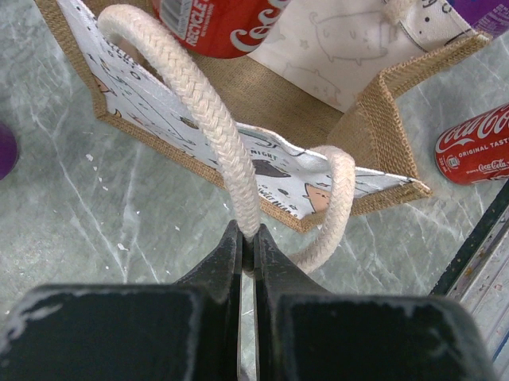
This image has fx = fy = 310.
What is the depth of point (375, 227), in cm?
31.0
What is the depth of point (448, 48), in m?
0.167
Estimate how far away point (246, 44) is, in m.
0.130
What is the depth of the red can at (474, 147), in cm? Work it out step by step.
True size ≈ 5.9 cm
Opposite edges: (470, 119), (480, 180)
Size in pixels = sqrt((480 - 470)^2 + (180 - 119)^2) = 62 px
Depth = focal length * true size / size in pixels = 310 * 5.9 / 62 = 29.5 cm
